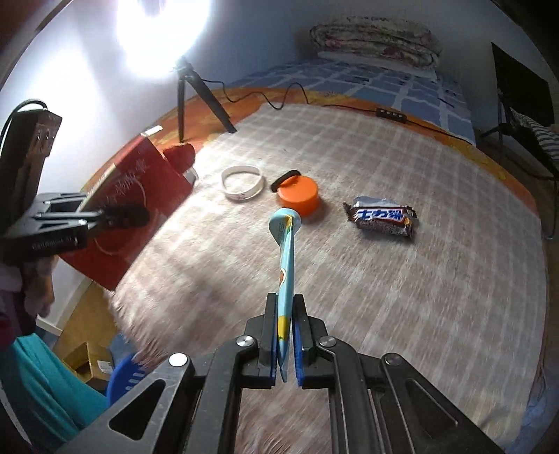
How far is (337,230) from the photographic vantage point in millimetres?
225

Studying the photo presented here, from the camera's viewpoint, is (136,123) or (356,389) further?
(136,123)

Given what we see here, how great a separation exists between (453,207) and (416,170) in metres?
0.080

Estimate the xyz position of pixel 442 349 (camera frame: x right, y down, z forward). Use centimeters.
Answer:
(15.1, 10.0, 14.1)

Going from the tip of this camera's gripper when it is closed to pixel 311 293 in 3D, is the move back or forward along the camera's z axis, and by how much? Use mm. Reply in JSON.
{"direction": "forward", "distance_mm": 63}

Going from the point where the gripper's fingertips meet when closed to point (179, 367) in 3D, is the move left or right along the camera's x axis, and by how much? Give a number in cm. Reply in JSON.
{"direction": "left", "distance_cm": 3.5}

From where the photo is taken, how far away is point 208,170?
12.58 inches

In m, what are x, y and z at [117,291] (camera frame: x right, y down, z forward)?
(-0.227, 0.067, 0.228)

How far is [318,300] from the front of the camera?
18.8 cm

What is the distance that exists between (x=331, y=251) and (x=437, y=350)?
0.150 m

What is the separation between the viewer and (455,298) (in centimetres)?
16.3

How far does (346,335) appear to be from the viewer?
167 mm

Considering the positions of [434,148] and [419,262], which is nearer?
[419,262]

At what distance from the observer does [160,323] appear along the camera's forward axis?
0.198 m

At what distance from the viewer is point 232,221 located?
252 millimetres

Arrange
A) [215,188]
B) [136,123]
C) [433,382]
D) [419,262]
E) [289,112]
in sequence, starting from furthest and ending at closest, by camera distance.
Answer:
1. [136,123]
2. [289,112]
3. [215,188]
4. [419,262]
5. [433,382]

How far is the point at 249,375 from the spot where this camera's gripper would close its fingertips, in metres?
0.069

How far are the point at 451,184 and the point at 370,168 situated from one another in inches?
5.34

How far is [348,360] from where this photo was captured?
0.063m

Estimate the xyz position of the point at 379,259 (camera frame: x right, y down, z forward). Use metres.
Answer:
(0.099, 0.017, 0.200)

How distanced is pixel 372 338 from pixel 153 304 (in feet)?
0.767

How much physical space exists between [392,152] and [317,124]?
14.8cm

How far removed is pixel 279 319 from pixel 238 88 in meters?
0.803

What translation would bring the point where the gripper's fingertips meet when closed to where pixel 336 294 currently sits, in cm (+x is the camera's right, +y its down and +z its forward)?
(5.0, 1.1, 6.0)

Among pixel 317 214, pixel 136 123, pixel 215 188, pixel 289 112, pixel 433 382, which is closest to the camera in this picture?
pixel 433 382

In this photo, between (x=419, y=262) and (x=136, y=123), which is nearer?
(x=419, y=262)

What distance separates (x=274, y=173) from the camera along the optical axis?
289 millimetres
